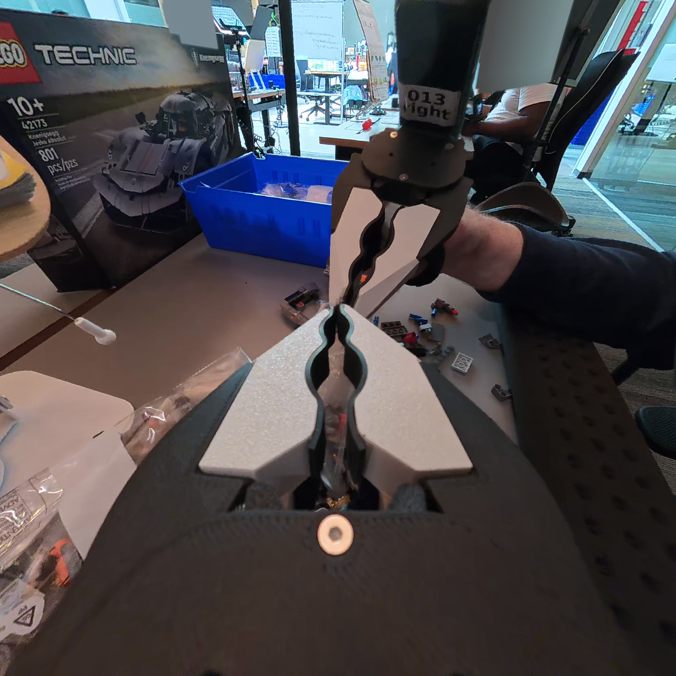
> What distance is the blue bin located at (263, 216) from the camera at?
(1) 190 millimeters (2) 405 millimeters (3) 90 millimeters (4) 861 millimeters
(2) 405 millimeters
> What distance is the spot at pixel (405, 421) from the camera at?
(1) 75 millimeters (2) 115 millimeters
(1) 75 millimeters
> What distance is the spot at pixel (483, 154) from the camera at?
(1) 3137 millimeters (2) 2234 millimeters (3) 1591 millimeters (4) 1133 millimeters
(3) 1591 millimeters
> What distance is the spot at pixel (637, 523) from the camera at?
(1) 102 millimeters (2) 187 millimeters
(2) 187 millimeters
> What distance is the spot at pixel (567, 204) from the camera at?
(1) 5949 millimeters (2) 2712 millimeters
(2) 2712 millimeters
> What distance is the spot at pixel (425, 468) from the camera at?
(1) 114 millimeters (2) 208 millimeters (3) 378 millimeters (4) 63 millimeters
(4) 63 millimeters
